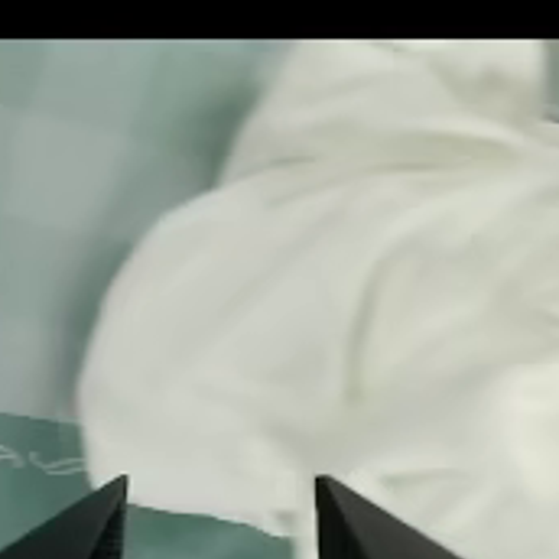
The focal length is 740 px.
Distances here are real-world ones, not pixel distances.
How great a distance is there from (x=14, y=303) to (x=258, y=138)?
121 millimetres

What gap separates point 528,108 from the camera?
0.332m

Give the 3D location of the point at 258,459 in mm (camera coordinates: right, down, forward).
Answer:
(-9, 75, 307)

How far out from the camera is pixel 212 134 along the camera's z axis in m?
0.310

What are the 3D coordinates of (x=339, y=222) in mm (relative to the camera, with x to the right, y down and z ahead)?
(24, -23, 311)

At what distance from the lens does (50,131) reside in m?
0.294

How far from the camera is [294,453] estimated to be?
0.310m

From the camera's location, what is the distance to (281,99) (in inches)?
12.26

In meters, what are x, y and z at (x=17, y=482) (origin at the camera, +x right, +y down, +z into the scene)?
(-0.113, 0.088, 0.308)

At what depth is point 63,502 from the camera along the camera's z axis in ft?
1.032

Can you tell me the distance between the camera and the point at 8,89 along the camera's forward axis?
0.289m

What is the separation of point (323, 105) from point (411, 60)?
0.132ft

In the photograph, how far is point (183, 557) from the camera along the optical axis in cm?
33.0

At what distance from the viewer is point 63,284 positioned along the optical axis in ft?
0.995

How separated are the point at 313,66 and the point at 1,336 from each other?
168 millimetres

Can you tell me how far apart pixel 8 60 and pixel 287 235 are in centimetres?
12.8

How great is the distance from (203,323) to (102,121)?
89mm

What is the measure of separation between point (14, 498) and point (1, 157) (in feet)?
0.474
